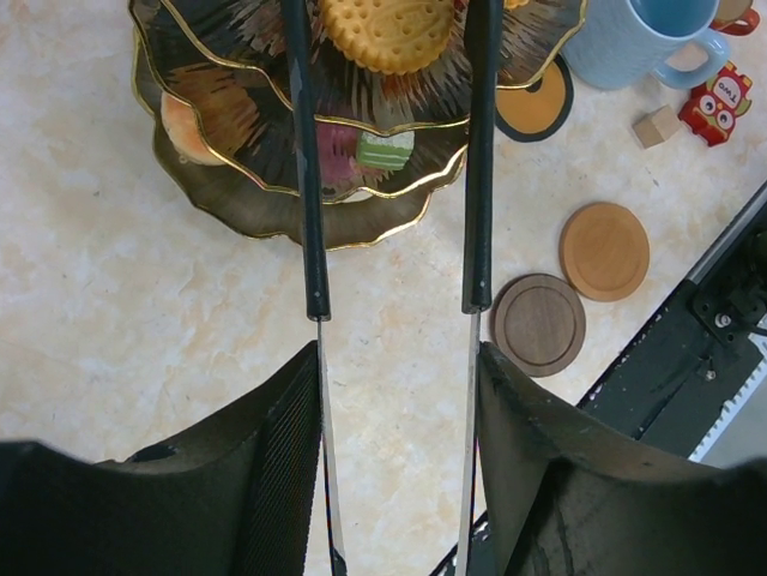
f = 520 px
To slide the brown coaster at pixel <538, 324> toward the centre of the photo, which side of it should you push on, left or right?
a: right
b: left
a
If I slice the image with a vertical cut through the gripper, which piece, right or left, would contain the light blue mug?
a: left
b: right
b
